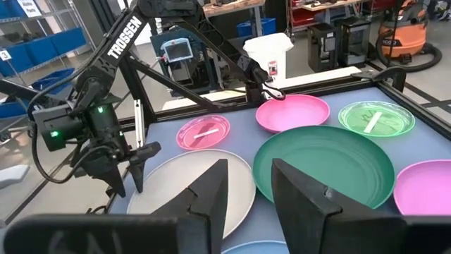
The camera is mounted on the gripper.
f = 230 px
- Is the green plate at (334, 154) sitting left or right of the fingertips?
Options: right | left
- right
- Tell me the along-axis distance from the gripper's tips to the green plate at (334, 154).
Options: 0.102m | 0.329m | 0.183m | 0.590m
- 0.329m
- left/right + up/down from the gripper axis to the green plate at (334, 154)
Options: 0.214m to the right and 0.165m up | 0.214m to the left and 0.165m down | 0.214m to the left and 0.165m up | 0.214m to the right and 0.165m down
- 0.214m to the right and 0.165m down
